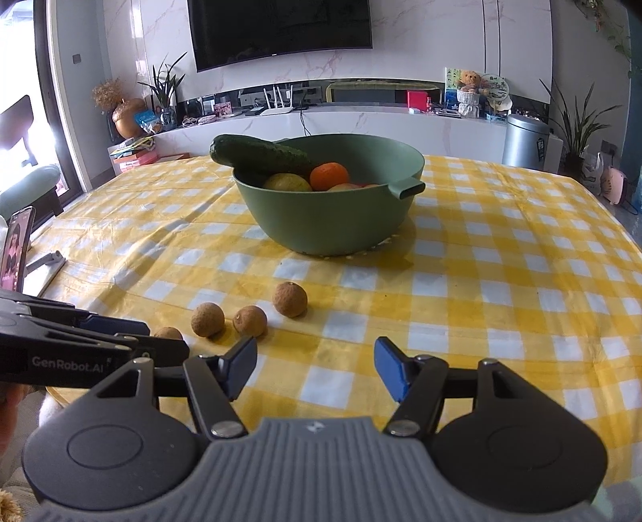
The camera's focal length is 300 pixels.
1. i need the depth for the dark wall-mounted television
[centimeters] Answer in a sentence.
The z-distance from the camera to the dark wall-mounted television is 143 cm.
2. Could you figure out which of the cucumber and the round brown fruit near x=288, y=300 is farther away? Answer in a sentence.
Of the cucumber and the round brown fruit near x=288, y=300, the one farther from the camera is the cucumber.
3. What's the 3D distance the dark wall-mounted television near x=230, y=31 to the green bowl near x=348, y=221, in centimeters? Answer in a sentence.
The estimated distance from the green bowl near x=348, y=221 to the dark wall-mounted television near x=230, y=31 is 200 cm.
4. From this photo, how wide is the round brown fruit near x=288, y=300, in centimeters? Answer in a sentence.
The breadth of the round brown fruit near x=288, y=300 is about 3 cm.
